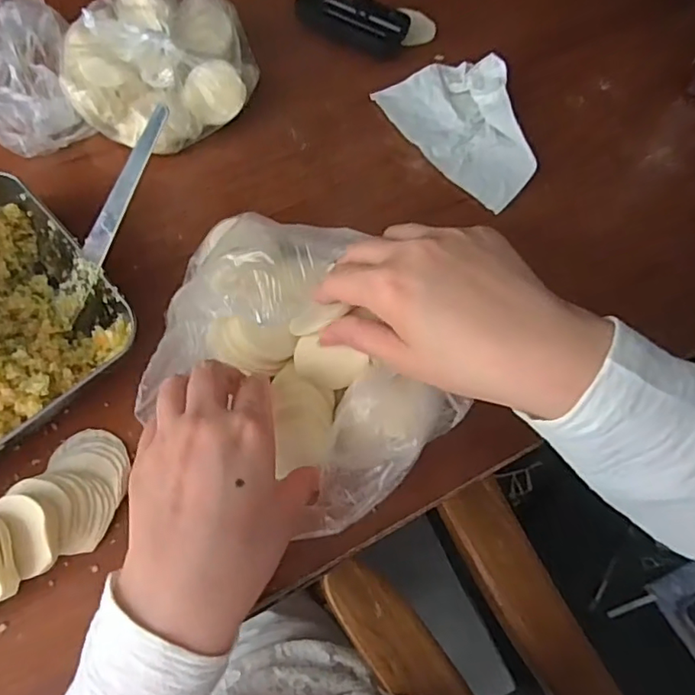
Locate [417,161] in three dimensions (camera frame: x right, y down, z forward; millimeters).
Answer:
(55, -159, 497)

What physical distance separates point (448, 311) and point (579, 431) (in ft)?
0.266

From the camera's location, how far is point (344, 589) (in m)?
0.480

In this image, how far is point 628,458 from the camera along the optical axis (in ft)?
0.944

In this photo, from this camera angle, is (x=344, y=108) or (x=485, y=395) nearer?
(x=485, y=395)

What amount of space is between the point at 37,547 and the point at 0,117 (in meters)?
0.351

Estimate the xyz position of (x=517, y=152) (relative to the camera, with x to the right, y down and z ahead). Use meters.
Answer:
(0.138, -0.165, 0.504)

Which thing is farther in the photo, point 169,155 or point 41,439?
point 169,155

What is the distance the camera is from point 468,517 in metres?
0.534

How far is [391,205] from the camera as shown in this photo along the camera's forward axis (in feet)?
1.591

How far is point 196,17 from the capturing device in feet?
1.548

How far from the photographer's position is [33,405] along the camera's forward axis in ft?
1.060

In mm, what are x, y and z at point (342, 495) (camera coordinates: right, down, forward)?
(-5, 78, 297)

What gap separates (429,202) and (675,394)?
0.267 meters

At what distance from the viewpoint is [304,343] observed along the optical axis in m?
0.349

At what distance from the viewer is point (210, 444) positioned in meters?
0.257

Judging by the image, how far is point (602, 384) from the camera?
0.264 metres

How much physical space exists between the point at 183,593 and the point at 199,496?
0.041 meters

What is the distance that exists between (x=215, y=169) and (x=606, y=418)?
0.357 meters

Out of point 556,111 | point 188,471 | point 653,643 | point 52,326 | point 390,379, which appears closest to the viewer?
point 188,471

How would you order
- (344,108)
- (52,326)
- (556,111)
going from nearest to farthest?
(52,326) < (344,108) < (556,111)

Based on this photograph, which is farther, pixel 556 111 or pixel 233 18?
pixel 556 111

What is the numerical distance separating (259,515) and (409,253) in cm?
14.4
